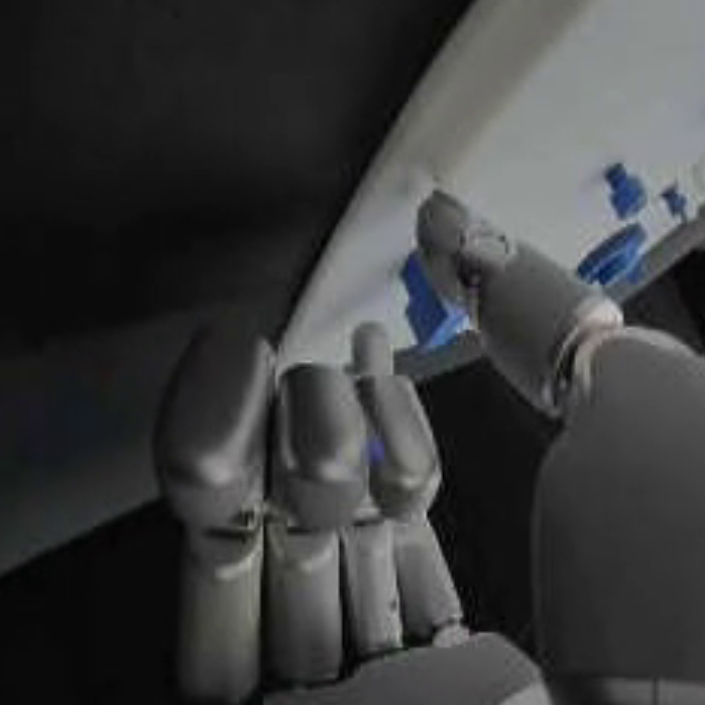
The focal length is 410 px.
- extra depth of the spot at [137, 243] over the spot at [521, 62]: 2.4 centimetres.
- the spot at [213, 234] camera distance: 10.3 centimetres.
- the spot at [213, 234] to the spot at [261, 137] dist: 2.6 centimetres.
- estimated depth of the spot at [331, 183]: 10.7 centimetres.
